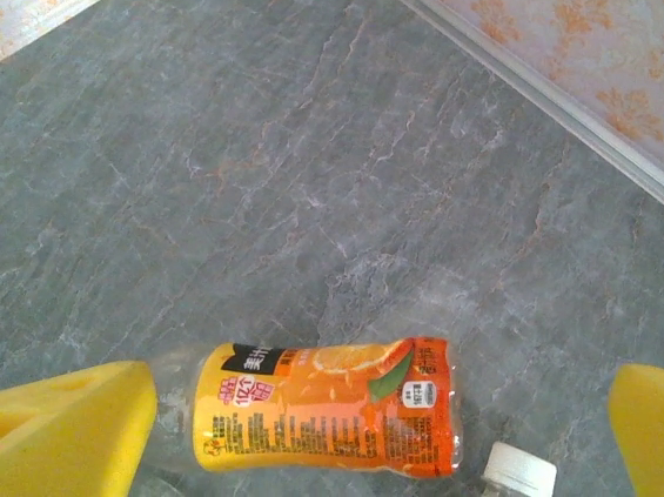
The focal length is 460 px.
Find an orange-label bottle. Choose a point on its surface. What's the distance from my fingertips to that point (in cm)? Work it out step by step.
Where the fingertips would meet: at (382, 383), depth ≈ 9.3 cm
Orange-label bottle: at (367, 405), depth ≈ 20.6 cm
Ahead = object depth − fingertip depth = 20.6 − 9.3 = 11.3 cm
Right of the fingertips ≈ -0.6 cm
Down from the fingertips ≈ 5.2 cm
Total distance = √(ahead² + right² + down²) = √(11.3² + (-0.6)² + 5.2²) = 12.5 cm
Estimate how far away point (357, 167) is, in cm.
33.0
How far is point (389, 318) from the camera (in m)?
0.283
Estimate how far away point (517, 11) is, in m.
0.372
